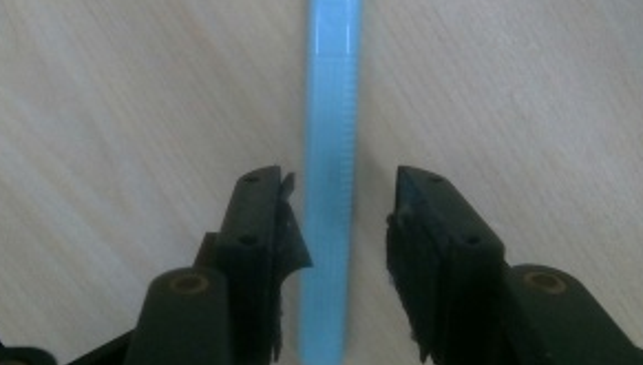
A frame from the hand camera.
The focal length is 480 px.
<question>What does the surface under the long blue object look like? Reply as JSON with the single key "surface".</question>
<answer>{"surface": "light wood grain"}</answer>
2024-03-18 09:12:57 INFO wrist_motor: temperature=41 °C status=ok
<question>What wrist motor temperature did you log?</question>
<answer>The logged wrist motor temperature was 41 °C.</answer>
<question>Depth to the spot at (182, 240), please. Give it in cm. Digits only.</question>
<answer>14.0</answer>
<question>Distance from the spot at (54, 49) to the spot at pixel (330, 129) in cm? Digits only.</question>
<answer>7.8</answer>
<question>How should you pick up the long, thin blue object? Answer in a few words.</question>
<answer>Gently, across its narrow width.</answer>
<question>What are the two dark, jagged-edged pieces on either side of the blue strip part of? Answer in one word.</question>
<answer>Gripper</answer>
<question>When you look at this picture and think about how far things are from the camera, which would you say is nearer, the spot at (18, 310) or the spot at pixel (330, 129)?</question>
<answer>spot at pixel (330, 129)</answer>
